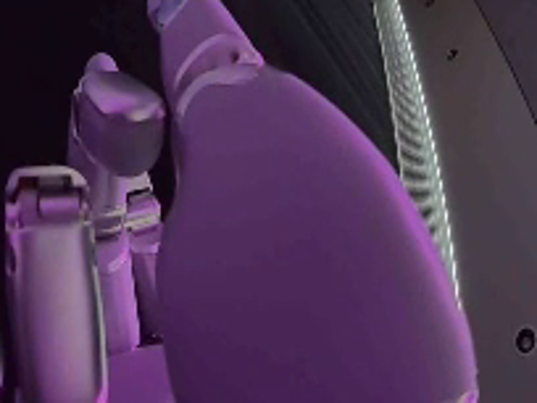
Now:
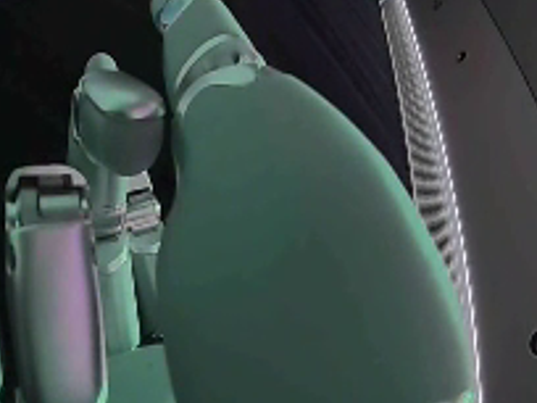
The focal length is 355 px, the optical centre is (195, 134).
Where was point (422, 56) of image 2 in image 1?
[414, 55]
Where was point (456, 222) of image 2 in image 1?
[445, 221]
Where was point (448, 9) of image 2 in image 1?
[441, 7]
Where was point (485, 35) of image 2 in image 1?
[477, 34]
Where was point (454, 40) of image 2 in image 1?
[445, 38]
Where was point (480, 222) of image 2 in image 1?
[468, 221]
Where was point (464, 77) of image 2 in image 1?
[455, 75]
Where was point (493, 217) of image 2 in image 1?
[481, 215]
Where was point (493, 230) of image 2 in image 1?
[481, 228]
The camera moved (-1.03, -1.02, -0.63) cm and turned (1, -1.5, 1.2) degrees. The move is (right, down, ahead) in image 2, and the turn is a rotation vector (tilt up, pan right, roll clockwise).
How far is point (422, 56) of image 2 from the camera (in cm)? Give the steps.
In image 1: (414, 55)
Lens distortion: too large to triangulate
Estimated depth ~ 206.1 cm
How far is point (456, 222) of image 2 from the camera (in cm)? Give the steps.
In image 1: (445, 221)
Lens distortion: too large to triangulate
Estimated depth ~ 139.8 cm
